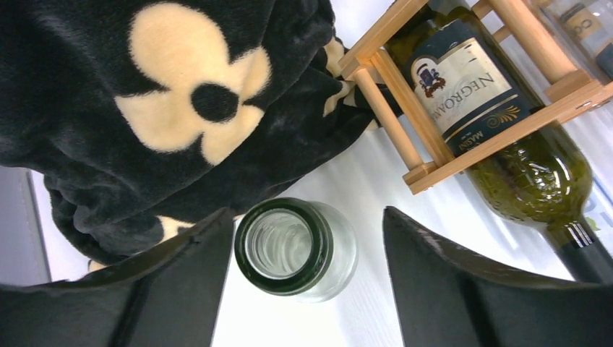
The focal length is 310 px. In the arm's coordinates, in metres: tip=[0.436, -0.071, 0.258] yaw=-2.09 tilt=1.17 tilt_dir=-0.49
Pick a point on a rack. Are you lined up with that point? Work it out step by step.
Rack: at (575, 93)
Where the gripper would land if lowered vertically: (307, 213)
Error right in the picture: about 0.147 m
Error up in the picture: about 0.065 m
Picture right, in the arm's axes = (cos(yaw), sin(yaw)) = (cos(-2.09), sin(-2.09)) = (-0.496, -0.868)
Picture up, in the arm's axes = (-sin(yaw), cos(yaw)) = (0.868, -0.496)
Move = error right * picture right + error up * picture up = 0.147 * (-0.496, -0.868) + 0.065 * (0.868, -0.496) = (-0.016, -0.160) m
New position = tip + move = (0.436, -0.071) + (-0.016, -0.160) = (0.420, -0.231) m
Length of the move = sqrt((-0.016)^2 + (-0.160)^2) = 0.161 m
Lined up (within 0.02 m)? 0.161 >= 0.02, so no
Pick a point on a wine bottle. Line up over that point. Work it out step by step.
Wine bottle: at (582, 17)
Where the gripper would land if lowered vertically: (307, 213)
Error right in the picture: about 0.295 m
Error up in the picture: about 0.240 m
Picture right, in the arm's axes = (cos(yaw), sin(yaw)) = (cos(-2.09), sin(-2.09)) = (-0.496, -0.868)
Picture up, in the arm's axes = (-sin(yaw), cos(yaw)) = (0.868, -0.496)
Move = error right * picture right + error up * picture up = 0.295 * (-0.496, -0.868) + 0.240 * (0.868, -0.496) = (0.062, -0.375) m
New position = tip + move = (0.436, -0.071) + (0.062, -0.375) = (0.498, -0.446) m
Length of the move = sqrt(0.062^2 + (-0.375)^2) = 0.380 m
Already lined up (within 0.02 m)? 0.380 >= 0.02, so no
